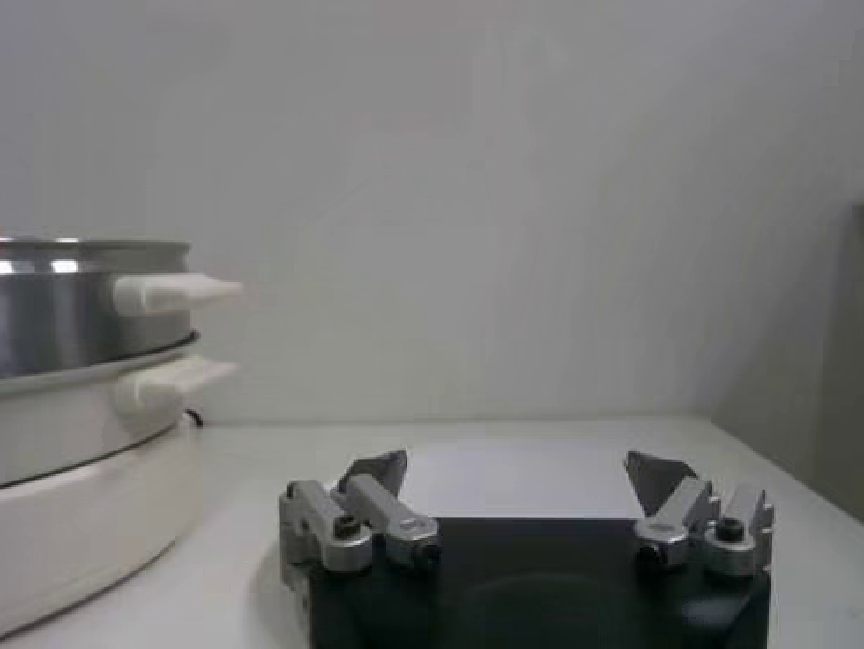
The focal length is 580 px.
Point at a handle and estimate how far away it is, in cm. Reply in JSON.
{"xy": [145, 293], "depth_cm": 34.5}
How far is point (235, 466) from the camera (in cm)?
57.8
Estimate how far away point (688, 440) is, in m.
0.647
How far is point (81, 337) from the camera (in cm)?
32.8
